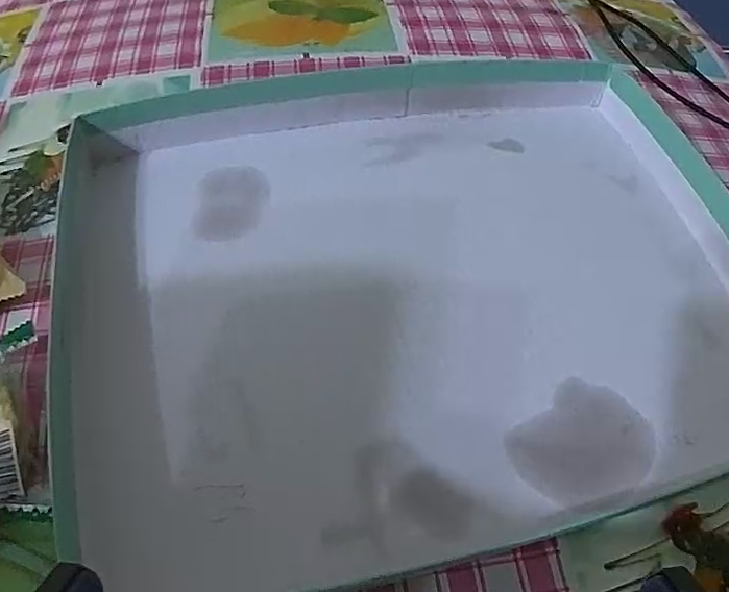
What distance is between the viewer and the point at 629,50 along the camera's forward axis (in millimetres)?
391

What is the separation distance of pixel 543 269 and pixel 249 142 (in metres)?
0.153

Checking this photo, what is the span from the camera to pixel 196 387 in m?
0.225

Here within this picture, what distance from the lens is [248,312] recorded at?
0.247 m

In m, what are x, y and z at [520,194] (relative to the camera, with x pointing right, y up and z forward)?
(0.074, 0.049, 0.297)

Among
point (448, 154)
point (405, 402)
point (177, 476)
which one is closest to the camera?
point (177, 476)

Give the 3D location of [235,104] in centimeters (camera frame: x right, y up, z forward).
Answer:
(-6.3, 9.5, 30.1)

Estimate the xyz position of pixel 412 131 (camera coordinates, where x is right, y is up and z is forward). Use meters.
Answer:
(0.024, 0.084, 0.320)

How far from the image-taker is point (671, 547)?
195 millimetres

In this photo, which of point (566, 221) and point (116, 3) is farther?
point (116, 3)

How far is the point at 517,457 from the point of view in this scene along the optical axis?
21.4cm

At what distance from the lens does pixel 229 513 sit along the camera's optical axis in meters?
0.197

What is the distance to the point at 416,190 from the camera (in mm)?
293

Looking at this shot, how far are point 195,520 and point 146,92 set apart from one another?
0.826 feet

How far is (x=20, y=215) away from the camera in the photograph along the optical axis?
0.924ft

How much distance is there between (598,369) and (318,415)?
11.0 centimetres

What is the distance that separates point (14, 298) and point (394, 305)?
164mm

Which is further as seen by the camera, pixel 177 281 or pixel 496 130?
pixel 496 130

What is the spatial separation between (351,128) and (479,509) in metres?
0.200

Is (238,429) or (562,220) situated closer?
(238,429)

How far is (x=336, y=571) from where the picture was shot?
0.187 metres

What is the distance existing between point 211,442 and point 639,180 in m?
0.248

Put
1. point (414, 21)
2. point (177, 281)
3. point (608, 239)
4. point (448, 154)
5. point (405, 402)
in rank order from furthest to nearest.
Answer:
point (414, 21) > point (448, 154) > point (608, 239) > point (177, 281) > point (405, 402)
